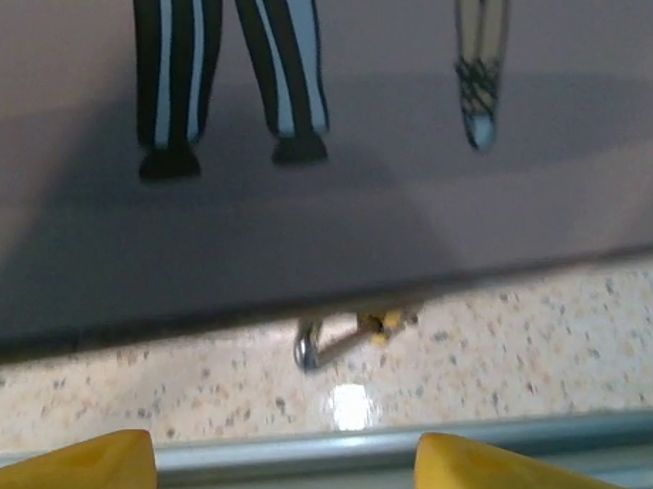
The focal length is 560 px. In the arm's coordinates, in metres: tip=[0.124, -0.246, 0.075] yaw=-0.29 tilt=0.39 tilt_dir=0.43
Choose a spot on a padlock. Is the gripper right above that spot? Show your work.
Padlock: pixel (352, 333)
Spot straight below the gripper: (215, 331)
Gap right in the picture ≈ 0.040 m
Gap up in the picture ≈ -0.004 m
Picture right, in the arm's axes = (cos(yaw), sin(yaw)) = (cos(-0.29), sin(-0.29)) = (0.958, -0.286)
Picture up, in the arm's axes = (-sin(yaw), cos(yaw)) = (0.286, 0.958)
Move = gap right × picture right + gap up × picture up = 0.040 × (0.958, -0.286) + (-0.004) × (0.286, 0.958) = (0.037, -0.015) m
Target = tip + move = (0.124, -0.246) + (0.037, -0.015) = (0.161, -0.261) m
Distance to move = √(0.037² + (-0.015)²) = 0.040 m
Lined up (within 0.02 m)? 0.040 ≥ 0.02, so no
